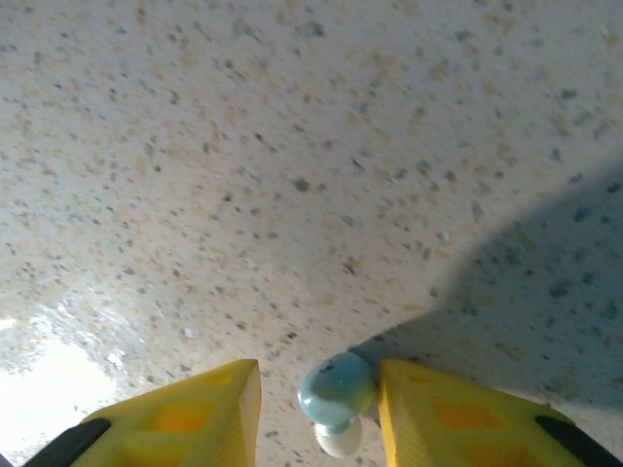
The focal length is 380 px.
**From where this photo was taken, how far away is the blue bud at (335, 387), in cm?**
roughly 9.2 cm

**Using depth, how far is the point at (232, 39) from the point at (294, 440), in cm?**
roughly 11.4 cm

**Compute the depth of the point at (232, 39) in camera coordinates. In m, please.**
roughly 0.098 m

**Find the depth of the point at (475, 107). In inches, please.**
roughly 3.1 in

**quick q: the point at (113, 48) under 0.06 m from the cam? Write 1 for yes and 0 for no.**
0

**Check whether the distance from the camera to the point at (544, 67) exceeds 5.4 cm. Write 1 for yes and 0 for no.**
1

